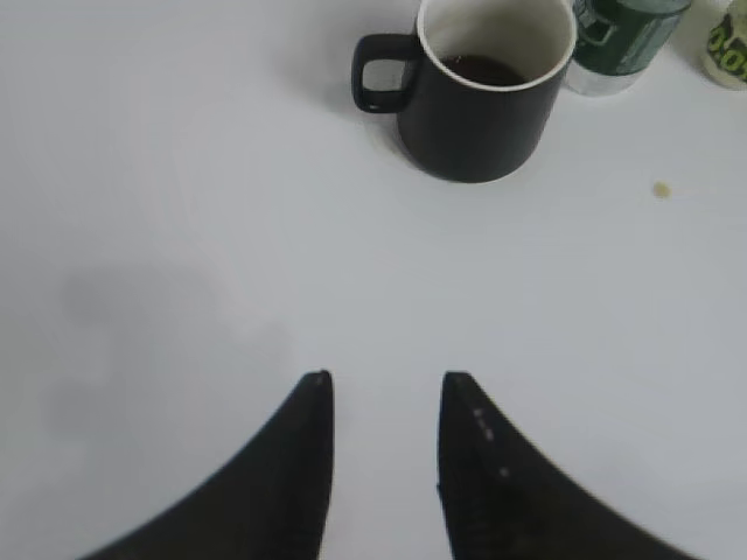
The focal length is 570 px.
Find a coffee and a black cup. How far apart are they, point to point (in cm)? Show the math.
Coffee: at (479, 69), depth ≈ 35.0 cm
Black cup: at (470, 131), depth ≈ 30.9 cm
Difference in the image plane ≈ 4.8 cm
Depth difference = 35.0 − 30.9 = 4.1 cm
Distance = √(difference in the image plane² + depth difference²) = √(4.8² + 4.1²) = 6.3 cm
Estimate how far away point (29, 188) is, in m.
0.345
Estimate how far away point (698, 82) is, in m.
0.381
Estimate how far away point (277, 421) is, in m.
0.096
